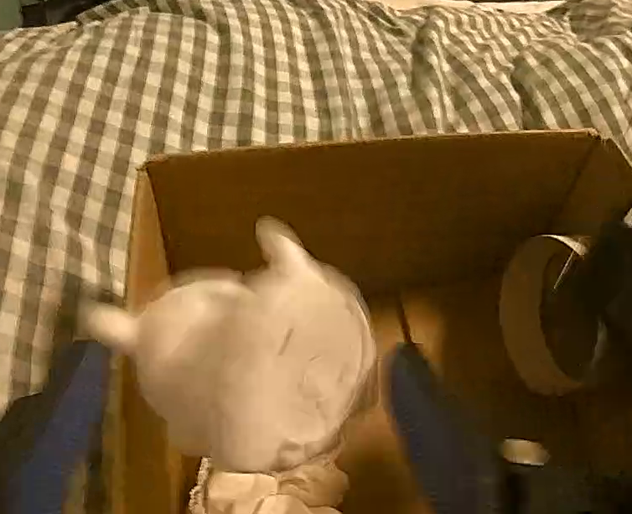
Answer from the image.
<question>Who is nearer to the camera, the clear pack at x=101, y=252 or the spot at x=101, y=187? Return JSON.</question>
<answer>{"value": null}</answer>
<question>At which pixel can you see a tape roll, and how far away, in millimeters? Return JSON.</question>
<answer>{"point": [540, 316], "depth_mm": 241}</answer>
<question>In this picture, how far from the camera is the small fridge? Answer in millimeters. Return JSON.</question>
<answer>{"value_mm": null}</answer>
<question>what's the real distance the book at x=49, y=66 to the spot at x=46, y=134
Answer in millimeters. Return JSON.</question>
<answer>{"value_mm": null}</answer>
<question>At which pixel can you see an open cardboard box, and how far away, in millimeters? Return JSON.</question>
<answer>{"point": [431, 182], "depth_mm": 220}</answer>
